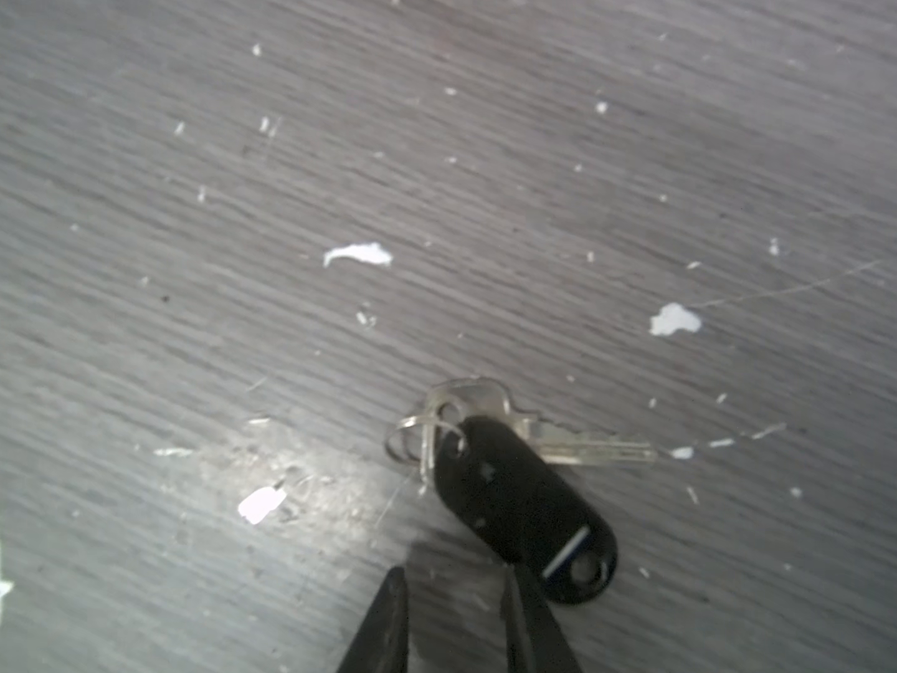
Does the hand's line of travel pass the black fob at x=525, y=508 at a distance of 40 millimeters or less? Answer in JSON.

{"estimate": true}

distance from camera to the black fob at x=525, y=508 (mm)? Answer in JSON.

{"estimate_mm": 90}

